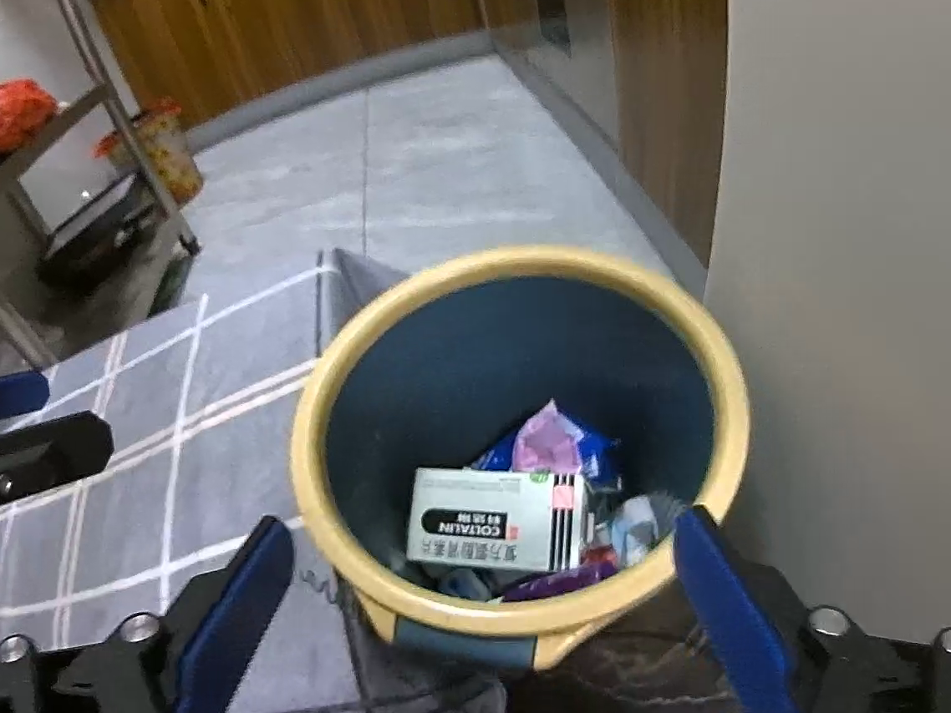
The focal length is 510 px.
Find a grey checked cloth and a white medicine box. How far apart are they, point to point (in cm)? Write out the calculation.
Grey checked cloth: pixel (151, 413), depth ~ 37.9 cm
White medicine box: pixel (485, 518), depth ~ 36.1 cm
Gap in the image plane ~ 30.0 cm
Depth gap = 37.9 - 36.1 = 1.8 cm
Straight-line distance = sqrt(gap in the image plane**2 + depth gap**2) = sqrt(30.0**2 + 1.8**2) = 30.1 cm
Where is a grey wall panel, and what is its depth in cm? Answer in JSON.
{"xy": [902, 246], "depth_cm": 13.9}
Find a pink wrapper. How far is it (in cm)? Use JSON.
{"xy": [552, 442], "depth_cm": 37.4}
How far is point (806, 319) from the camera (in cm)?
21.9
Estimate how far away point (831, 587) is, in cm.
23.3
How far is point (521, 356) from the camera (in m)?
0.411
